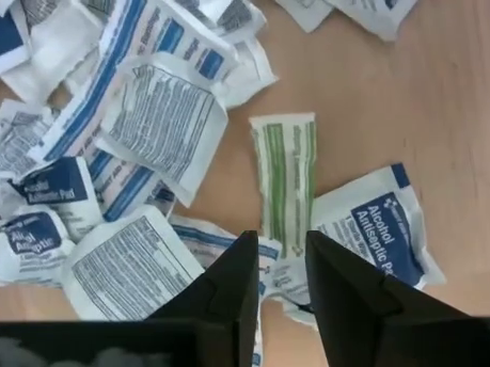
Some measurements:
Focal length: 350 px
Operator: If a laser pointer held at the green-printed packet at (283, 170) put its dot on the alcohol prep packet at (378, 221), in which direction across the image was it shining, right or left?
Robot: Right.
Operator: Would a person facing the camera see the green-printed packet at (283, 170) to the right of the alcohol prep packet at (378, 221)?
Robot: Yes.
